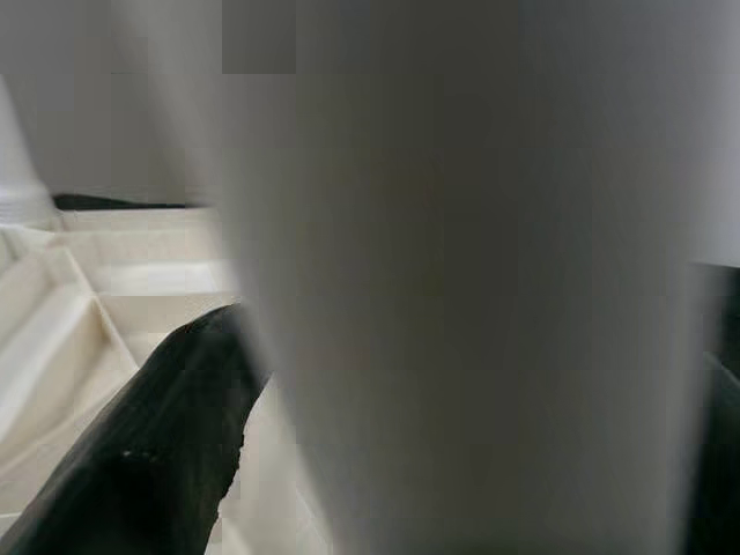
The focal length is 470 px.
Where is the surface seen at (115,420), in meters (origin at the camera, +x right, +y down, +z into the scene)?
(-0.033, 0.019, 0.060)

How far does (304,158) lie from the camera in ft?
0.15

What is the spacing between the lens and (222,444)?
6.8 centimetres

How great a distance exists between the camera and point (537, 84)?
0.04 meters

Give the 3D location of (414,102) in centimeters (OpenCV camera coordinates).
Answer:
(0.4, -1.5, 4.2)

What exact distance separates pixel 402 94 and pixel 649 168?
0.151ft

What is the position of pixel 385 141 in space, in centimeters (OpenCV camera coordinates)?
(0.1, -1.1, 4.1)

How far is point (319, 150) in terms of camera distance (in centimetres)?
4.3

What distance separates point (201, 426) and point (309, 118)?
1.76 inches

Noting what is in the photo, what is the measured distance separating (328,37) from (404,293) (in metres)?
0.03

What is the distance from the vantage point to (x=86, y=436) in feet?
0.20

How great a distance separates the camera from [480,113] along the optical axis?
0.04 meters

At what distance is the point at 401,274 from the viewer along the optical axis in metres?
0.05

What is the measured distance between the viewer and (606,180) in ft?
0.16

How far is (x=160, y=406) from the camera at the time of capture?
61mm

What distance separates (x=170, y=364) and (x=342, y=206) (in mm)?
41

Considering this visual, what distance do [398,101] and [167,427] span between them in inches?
1.93
